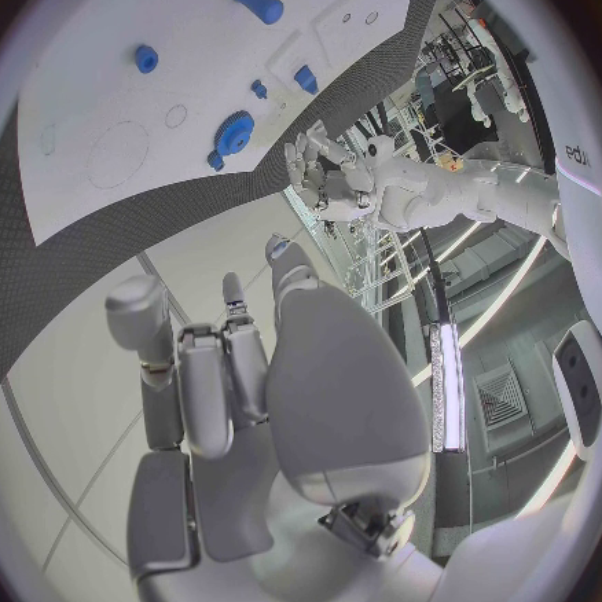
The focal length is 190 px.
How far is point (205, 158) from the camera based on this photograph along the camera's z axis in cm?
22.5

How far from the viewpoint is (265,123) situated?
26.1 centimetres

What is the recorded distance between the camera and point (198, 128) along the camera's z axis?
0.167 meters

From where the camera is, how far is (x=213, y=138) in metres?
0.202

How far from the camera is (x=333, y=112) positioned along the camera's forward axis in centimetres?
39.5

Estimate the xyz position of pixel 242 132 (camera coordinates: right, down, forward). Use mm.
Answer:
(-75, -184, 204)

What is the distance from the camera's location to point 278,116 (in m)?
0.265

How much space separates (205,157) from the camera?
0.731 feet

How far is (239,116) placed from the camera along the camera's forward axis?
192 millimetres

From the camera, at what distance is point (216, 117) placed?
17.3 centimetres

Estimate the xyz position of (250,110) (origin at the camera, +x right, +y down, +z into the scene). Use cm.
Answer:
(-6.7, -21.9, 20.6)
